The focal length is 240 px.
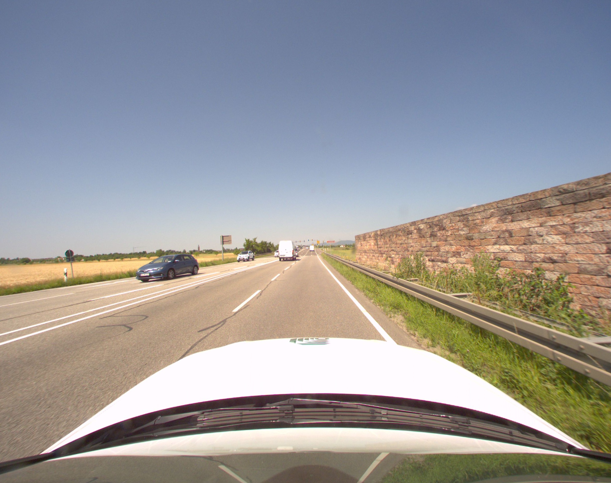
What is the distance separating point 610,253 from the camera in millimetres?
3309

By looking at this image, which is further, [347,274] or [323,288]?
[347,274]

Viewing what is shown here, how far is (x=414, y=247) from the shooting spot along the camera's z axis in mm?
8853

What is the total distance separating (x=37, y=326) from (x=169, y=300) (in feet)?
9.43

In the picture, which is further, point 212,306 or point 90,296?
point 90,296

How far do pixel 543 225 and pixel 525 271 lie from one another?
87cm

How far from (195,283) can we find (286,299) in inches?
253

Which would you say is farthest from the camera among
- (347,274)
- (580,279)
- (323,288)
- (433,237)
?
(347,274)

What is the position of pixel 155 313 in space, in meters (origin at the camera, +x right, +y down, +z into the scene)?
(-3.74, 1.78, 6.04)

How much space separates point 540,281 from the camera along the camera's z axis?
13.5 feet

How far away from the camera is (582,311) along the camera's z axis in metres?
3.64

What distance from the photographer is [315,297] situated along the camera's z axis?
764 centimetres

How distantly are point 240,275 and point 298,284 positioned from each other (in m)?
5.63

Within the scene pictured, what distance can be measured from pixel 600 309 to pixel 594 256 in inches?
29.1

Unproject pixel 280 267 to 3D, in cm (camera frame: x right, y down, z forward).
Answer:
(-211, 218, 2020)

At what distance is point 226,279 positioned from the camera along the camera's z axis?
503 inches

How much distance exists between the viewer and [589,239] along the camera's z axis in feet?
11.6

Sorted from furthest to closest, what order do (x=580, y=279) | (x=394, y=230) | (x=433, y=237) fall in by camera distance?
(x=394, y=230) → (x=433, y=237) → (x=580, y=279)

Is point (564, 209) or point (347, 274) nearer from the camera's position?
point (564, 209)

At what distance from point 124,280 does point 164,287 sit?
8723 millimetres

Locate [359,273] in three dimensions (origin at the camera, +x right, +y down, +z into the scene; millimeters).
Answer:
(2428, 1435, 10808)

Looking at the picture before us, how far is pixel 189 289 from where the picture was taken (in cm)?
985

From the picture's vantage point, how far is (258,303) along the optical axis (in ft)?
22.6
